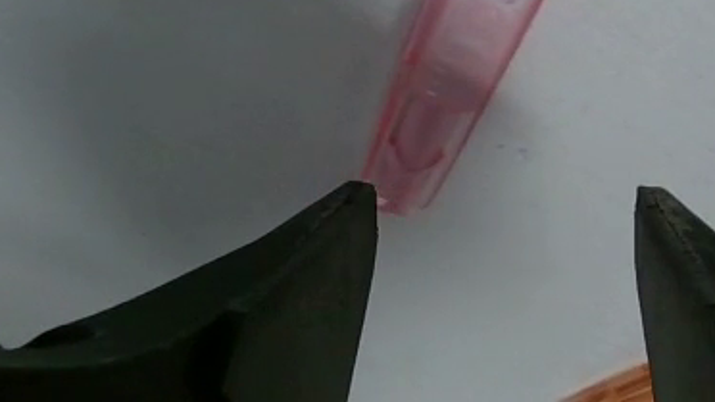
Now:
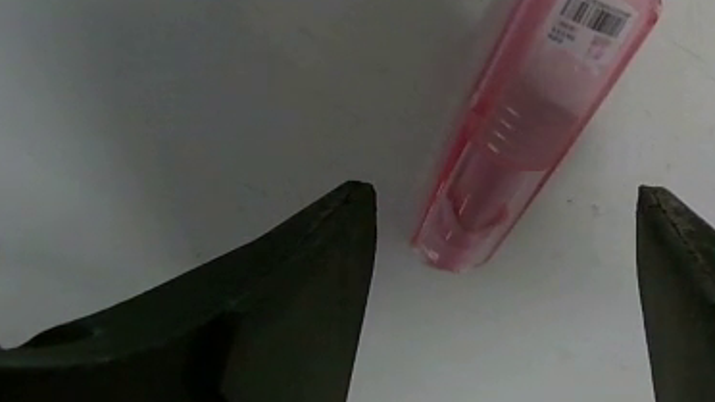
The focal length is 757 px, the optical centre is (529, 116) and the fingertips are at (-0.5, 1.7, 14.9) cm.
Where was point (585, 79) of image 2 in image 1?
[502, 23]
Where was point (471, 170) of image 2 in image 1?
[410, 116]
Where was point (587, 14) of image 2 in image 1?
out of view
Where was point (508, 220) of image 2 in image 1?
[446, 161]
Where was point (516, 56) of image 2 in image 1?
[440, 8]
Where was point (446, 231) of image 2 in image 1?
[392, 176]
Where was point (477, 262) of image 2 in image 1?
[423, 203]
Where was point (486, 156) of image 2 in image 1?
[423, 101]
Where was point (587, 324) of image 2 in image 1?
[528, 264]
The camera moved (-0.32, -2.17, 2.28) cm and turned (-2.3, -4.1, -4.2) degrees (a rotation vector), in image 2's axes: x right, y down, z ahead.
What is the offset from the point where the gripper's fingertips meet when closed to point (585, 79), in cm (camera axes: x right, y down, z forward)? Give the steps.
Match in image 1: (502, 23)
Lens distortion: small
With the camera's turn undone = (502, 23) rotated by (2.3, 4.1, 4.2) degrees = (564, -8)
Disparity in y = -8 - 79 = -87 px
Pixels from centre = -8 - 116 = -124 px
Depth = (focal length * move down - pixels from centre * move ahead) / disparity = (757 * (-2.17) - (-124) * 2.28) / (-87) = (-1642.69 - (-282.72)) / (-87) = -1359.97 / (-87) = 15.6 cm
Right of the camera = (x - centre x) * depth / focal length = (585 - 529) * 15.6 / 757 = 1.2 cm
Down from the camera = (y - centre y) * depth / focal length = (79 - 116) * 15.6 / 757 = -0.8 cm
From the fingertips = (right, down, depth) - fingertips = (1.2, -0.8, 15.6) - (-0.5, 1.7, 14.9) = (1.7, -2.5, 0.7) cm
Would the fingertips close on that exact spot? no
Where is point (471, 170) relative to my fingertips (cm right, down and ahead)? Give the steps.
Match in image 1: (410, 116)
Lens distortion: small
With the camera's turn undone = (410, 116) rotated by (2.3, 4.1, 4.2) degrees = (466, 79)
Disparity in y = 79 - 170 = -91 px
Pixels from centre = 79 - 116 = -37 px
Depth = (focal length * move down - pixels from centre * move ahead) / disparity = (757 * (-2.17) - (-37) * 2.28) / (-91) = (-1642.69 - (-84.36)) / (-91) = -1558.33 / (-91) = 17.1 cm
Right of the camera = (x - centre x) * depth / focal length = (471 - 529) * 17.1 / 757 = -1.3 cm
Down from the camera = (y - centre y) * depth / focal length = (170 - 116) * 17.1 / 757 = 1.2 cm
From the fingertips = (right, down, depth) - fingertips = (-1.3, 1.2, 17.1) - (-0.5, 1.7, 14.9) = (-0.8, -0.5, 2.2) cm
Would the fingertips close on that exact spot? no
